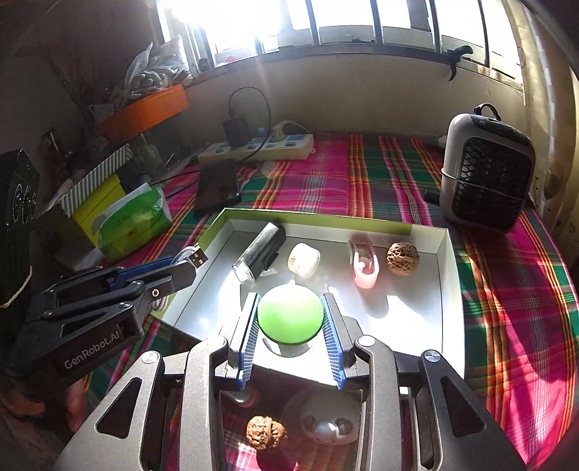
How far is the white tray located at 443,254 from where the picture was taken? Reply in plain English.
Roughly 17.1 cm from the viewpoint.
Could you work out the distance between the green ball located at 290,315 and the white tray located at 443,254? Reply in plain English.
I'd say 16.1 cm.
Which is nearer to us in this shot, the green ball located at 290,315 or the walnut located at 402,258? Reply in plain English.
The green ball is the nearer one.
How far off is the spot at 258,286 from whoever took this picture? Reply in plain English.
Its depth is about 20.9 cm.
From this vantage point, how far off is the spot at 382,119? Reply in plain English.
The camera is 42.2 cm from the spot at 382,119.
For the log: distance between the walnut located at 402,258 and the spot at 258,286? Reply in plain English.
Approximately 13.5 cm.
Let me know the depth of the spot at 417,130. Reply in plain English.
Roughly 40.8 cm.
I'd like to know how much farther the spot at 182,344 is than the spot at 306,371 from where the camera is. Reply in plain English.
Something like 3.0 cm.
